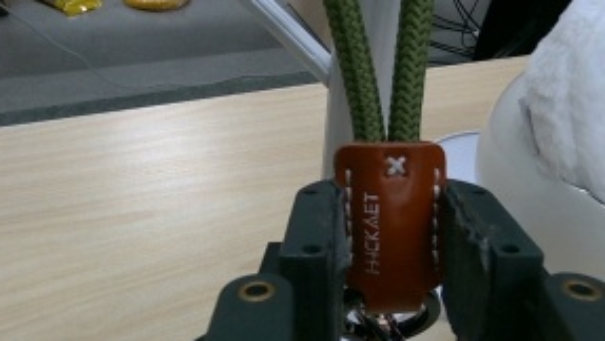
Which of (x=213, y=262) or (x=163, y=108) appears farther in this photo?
(x=163, y=108)

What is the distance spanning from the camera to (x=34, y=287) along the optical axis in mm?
236

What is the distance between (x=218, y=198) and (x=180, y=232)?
0.033 meters

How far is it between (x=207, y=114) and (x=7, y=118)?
4.076 ft

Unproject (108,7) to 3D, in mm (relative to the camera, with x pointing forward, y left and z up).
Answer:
(1921, 758, 645)

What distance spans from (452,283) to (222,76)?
156.6cm

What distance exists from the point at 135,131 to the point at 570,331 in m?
0.318

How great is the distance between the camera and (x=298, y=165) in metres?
0.315

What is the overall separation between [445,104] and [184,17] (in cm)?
171.9

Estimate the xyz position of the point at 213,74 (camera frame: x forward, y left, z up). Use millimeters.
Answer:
(1594, 292, 322)

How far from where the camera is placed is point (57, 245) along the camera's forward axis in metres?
0.257

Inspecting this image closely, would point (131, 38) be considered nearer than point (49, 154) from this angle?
No

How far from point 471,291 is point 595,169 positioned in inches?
4.91

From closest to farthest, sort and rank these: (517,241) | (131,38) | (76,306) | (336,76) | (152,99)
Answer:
(517,241) → (336,76) → (76,306) → (152,99) → (131,38)

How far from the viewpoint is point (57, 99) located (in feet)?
4.686

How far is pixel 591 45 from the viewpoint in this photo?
16.4 cm

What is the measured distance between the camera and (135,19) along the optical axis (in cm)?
186.1

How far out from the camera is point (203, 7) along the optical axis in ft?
6.518

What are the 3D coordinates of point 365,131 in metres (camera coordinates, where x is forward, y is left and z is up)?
(0.101, -0.014, 0.009)

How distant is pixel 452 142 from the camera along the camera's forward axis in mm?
326

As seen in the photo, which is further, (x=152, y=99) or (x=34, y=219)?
(x=152, y=99)

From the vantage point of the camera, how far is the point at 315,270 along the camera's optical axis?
0.074 metres

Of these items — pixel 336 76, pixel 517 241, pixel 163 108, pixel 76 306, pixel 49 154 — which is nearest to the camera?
pixel 517 241
